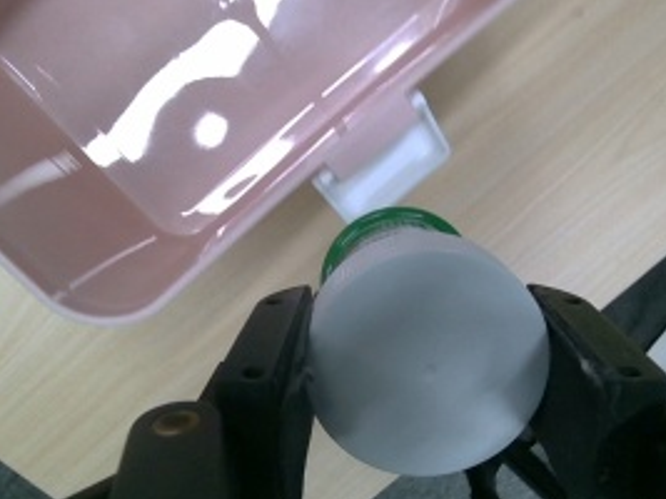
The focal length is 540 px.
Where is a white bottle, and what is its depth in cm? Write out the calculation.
Position in the image: (425, 363)
Opposite edges: (352, 455), (485, 250)
Size in pixels = sqrt((485 - 352)^2 + (455 - 250)^2) = 244 px
Real size ≈ 4.1 cm
Distance from the camera = focal length * real size / size in pixels = 540 * 4.1 / 244 = 9.1 cm
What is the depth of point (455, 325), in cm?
8.7
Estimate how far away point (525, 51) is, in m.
0.287
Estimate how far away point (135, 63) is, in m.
0.260
